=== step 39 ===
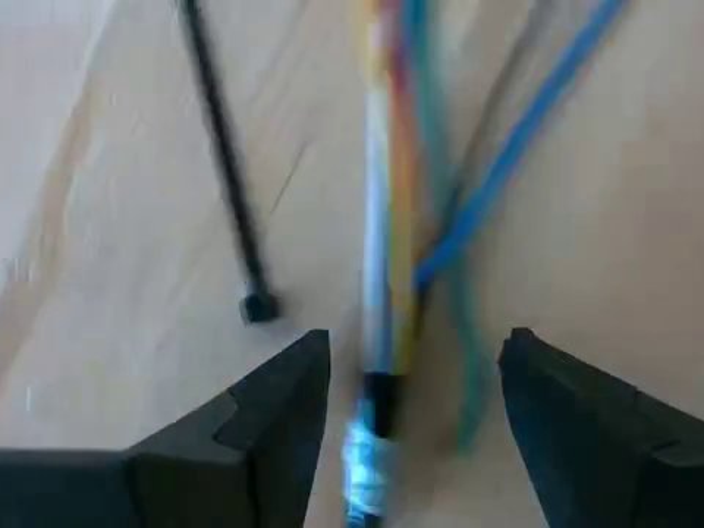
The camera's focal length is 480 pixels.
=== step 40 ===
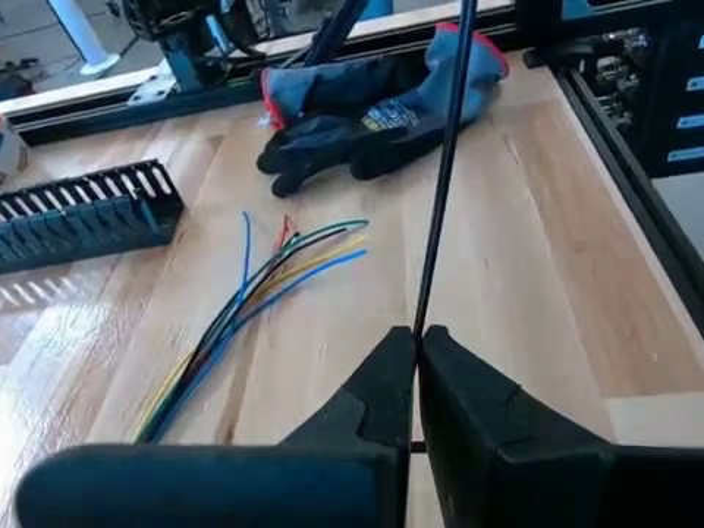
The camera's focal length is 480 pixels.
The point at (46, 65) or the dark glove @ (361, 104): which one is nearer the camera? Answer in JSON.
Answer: {"result": "dark glove @ (361, 104)"}
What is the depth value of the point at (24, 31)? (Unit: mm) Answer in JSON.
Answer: {"result_mm": 3898}
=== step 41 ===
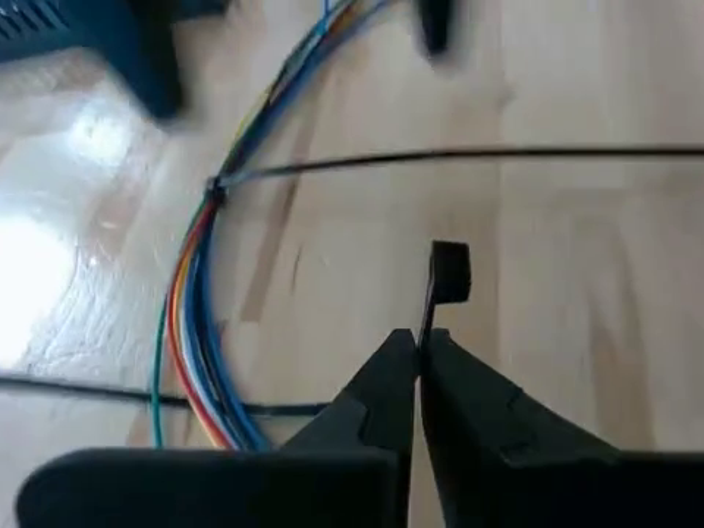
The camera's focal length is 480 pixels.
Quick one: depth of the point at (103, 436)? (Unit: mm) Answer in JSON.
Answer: {"result_mm": 185}
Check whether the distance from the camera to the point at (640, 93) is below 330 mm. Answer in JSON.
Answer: {"result": true}
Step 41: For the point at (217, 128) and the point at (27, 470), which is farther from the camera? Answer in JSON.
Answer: {"result": "point at (217, 128)"}
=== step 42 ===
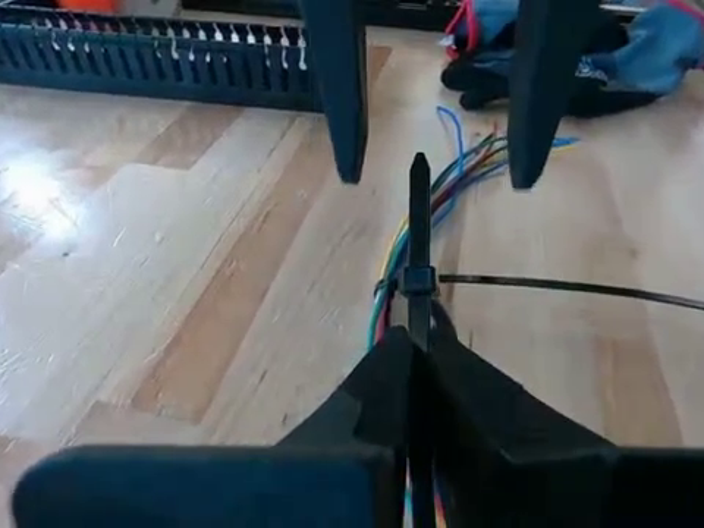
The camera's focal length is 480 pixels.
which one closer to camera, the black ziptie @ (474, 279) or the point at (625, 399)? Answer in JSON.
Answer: {"result": "point at (625, 399)"}
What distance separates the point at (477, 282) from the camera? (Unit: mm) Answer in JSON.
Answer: {"result_mm": 235}
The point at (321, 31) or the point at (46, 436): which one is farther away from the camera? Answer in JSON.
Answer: {"result": "point at (46, 436)"}
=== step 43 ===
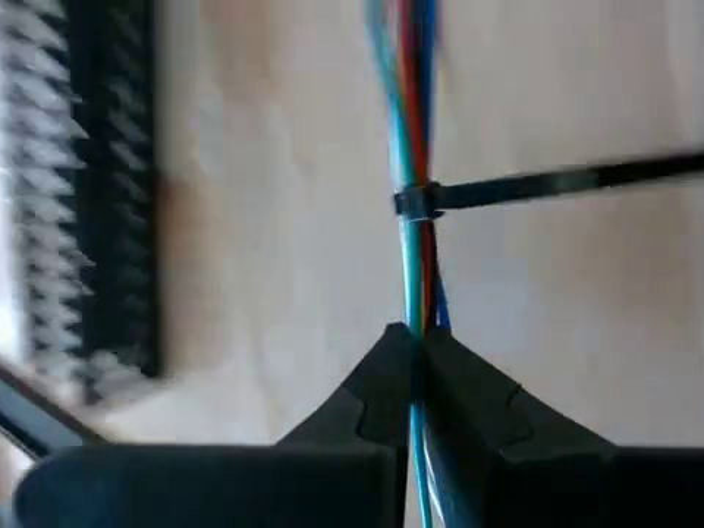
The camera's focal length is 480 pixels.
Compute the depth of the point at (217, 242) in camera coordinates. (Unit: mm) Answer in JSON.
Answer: {"result_mm": 226}
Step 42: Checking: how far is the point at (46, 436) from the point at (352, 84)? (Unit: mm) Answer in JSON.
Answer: {"result_mm": 169}
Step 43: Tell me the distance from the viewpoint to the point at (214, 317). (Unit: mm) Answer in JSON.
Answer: {"result_mm": 237}
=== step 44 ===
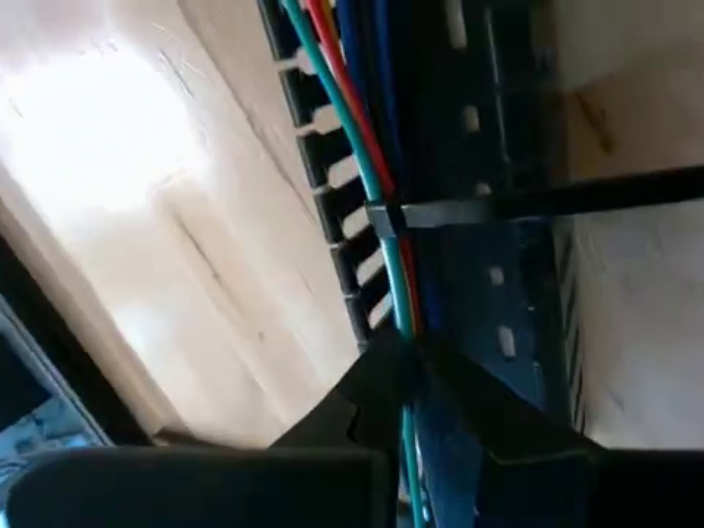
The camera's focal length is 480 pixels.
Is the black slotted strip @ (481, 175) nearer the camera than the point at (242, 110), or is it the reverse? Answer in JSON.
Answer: {"result": "black slotted strip @ (481, 175)"}
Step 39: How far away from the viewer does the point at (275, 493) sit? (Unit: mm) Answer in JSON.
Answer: {"result_mm": 67}
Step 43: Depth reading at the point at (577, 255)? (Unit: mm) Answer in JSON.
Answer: {"result_mm": 143}
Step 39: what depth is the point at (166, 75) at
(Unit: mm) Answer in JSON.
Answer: {"result_mm": 120}
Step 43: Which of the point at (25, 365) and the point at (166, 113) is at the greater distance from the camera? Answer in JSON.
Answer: {"result": "point at (25, 365)"}
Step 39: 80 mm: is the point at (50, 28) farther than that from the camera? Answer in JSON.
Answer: {"result": true}
